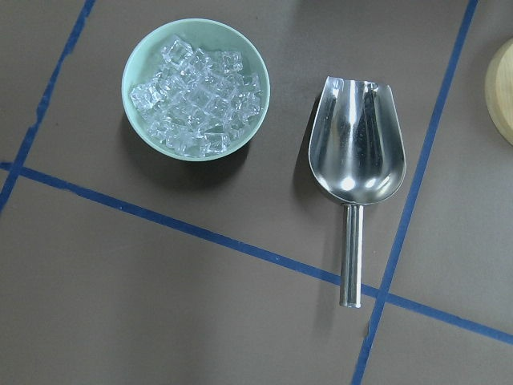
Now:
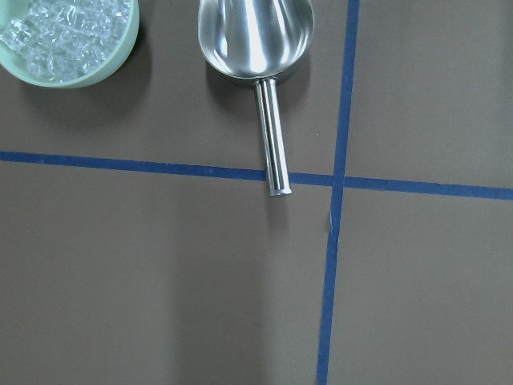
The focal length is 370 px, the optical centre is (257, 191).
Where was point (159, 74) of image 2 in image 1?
[252, 161]
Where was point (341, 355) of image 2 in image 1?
out of view
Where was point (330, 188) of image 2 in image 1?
[374, 299]
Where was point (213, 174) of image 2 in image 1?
[278, 262]
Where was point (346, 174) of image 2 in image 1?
[390, 291]
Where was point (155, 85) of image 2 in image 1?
[246, 169]
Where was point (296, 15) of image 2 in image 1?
[390, 160]
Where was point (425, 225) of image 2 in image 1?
[441, 350]
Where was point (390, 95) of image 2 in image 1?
[437, 235]
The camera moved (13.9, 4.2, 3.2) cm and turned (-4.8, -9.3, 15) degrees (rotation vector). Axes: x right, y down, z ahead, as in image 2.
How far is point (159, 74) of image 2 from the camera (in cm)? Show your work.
Match in image 1: (252, 161)
Lens distortion: small
Without the rotation = (252, 161) rotated by (4.8, 9.3, -15) degrees = (300, 124)
Shift in x = 300 - 159 = 141 px
Pixels from centre = 300 - 257 = 43 px
Depth = (focal length × move right - pixels from centre × move ahead) / shift = (370 × 13.9 - 43 × 3.2) / 141 = (5143 - 137.6) / 141 = 5005.4 / 141 = 35.5 cm
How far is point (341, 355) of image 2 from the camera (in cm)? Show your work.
Match in image 1: out of view, so can't triangulate
Depth by eye ≈ 33.6 cm
